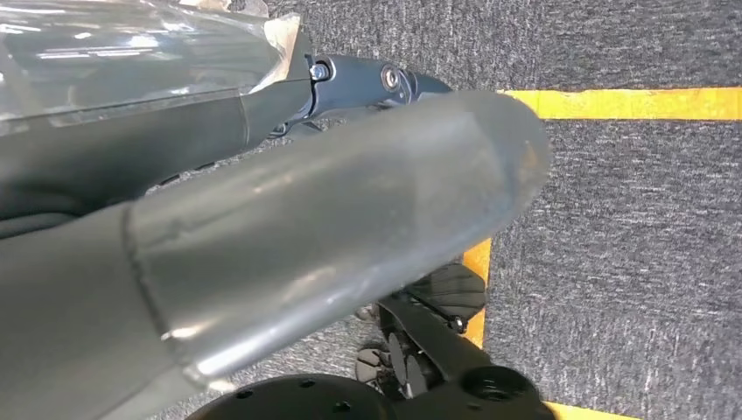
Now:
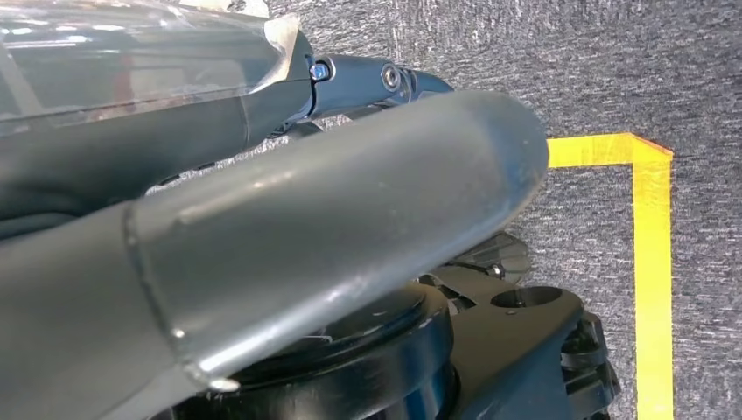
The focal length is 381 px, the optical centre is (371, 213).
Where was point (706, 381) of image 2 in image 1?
out of view
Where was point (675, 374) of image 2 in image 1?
out of view
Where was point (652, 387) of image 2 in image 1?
out of view
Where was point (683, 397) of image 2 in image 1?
out of view
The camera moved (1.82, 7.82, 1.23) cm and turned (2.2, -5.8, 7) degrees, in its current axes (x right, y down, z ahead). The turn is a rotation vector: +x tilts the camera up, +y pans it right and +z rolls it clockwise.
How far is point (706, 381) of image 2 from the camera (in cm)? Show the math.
In image 1: out of view, so can't triangulate
Depth ≈ 49.6 cm
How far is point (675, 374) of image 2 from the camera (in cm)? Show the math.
In image 1: out of view, so can't triangulate
Depth ≈ 50.6 cm
